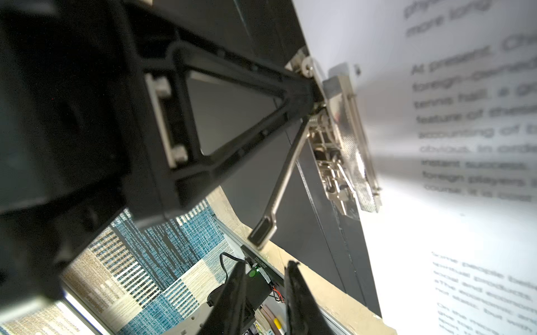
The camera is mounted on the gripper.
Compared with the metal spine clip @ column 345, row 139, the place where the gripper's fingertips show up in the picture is lower.
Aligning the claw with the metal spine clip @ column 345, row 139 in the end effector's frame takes 0.04 metres right and 0.05 metres up.
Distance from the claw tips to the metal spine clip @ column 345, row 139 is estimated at 0.08 metres.
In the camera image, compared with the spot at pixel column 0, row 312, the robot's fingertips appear higher.
